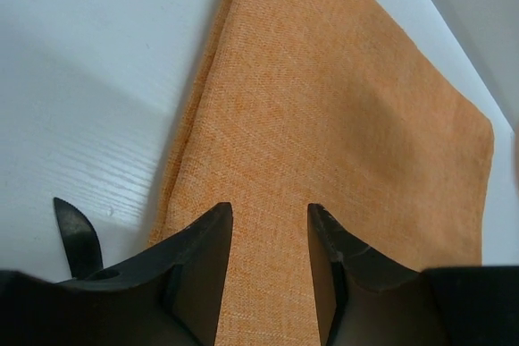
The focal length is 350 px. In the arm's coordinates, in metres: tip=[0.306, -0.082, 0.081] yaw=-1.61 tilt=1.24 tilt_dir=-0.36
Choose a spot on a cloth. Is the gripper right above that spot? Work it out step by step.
Cloth: pixel (316, 105)
Where the gripper would land: (191, 222)
Error right in the picture ≈ 0.101 m
Error up in the picture ≈ 0.100 m
Picture right, in the arm's axes = (cos(yaw), sin(yaw)) = (cos(-1.61), sin(-1.61)) = (-0.039, -0.999)
Picture up, in the arm's axes = (-sin(yaw), cos(yaw)) = (0.999, -0.039)
Move = error right · picture right + error up · picture up = 0.101 · (-0.039, -0.999) + 0.100 · (0.999, -0.039) = (0.096, -0.105) m
New position = tip + move = (0.306, -0.082) + (0.096, -0.105) = (0.402, -0.187) m
Distance to move = √(0.096² + (-0.105)²) = 0.142 m
Lined up (within 0.02 m)? 0.142 ≥ 0.02, so no
